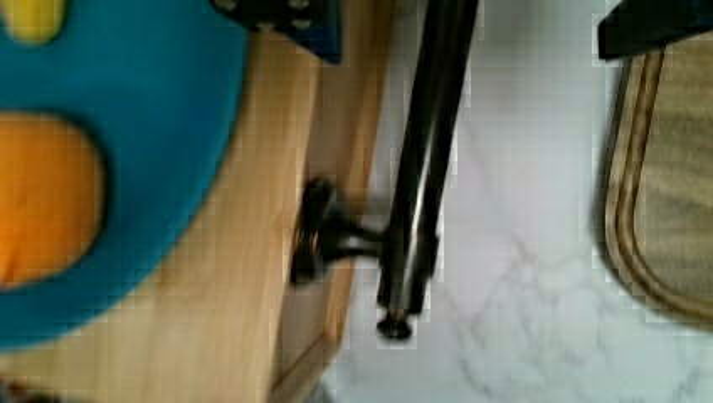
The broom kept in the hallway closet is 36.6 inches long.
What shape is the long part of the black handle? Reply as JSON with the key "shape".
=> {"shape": "cylinder"}
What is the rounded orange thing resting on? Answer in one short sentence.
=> It is resting on a teal-blue, plate-like surface with a curved edge.
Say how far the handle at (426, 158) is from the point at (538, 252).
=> Approximately 4.7 inches.
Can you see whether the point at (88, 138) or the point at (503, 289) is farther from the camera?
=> The point at (503, 289) is further.
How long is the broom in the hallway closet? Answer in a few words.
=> 36.6 inches
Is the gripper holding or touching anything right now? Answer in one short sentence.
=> No, the gripper's fingers are apart and don't appear to be holding or touching anything.
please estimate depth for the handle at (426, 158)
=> About 8.7 inches.
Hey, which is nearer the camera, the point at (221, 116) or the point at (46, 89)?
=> The point at (221, 116), I think.
